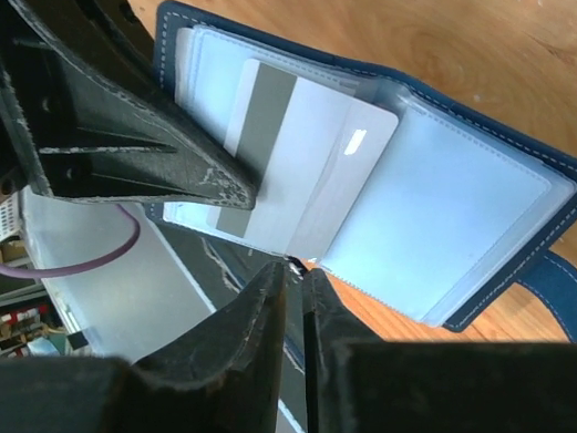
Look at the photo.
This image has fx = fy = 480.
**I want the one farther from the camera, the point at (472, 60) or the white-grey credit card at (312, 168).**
The point at (472, 60).

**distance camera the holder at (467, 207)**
About 17cm.

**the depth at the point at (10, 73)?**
About 15cm.

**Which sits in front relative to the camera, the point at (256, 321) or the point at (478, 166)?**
The point at (256, 321).

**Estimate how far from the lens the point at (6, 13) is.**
About 15cm.

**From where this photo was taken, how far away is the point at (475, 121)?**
About 15cm.

